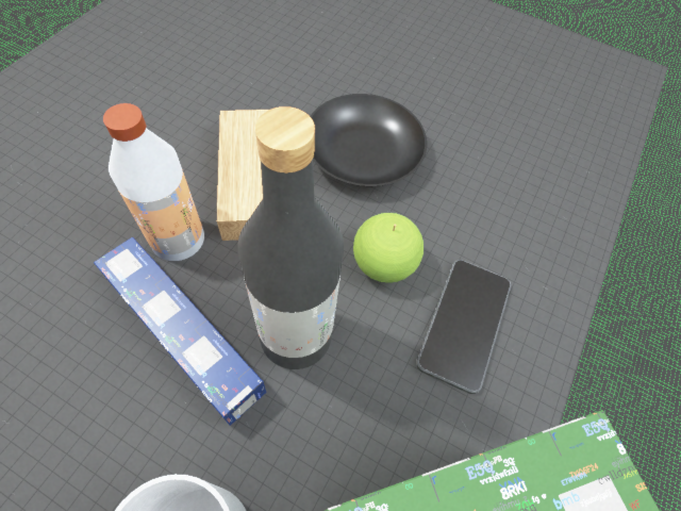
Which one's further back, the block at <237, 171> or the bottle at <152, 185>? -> the block
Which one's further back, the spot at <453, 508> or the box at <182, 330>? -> the box at <182, 330>
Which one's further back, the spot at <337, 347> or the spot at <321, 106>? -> the spot at <321, 106>
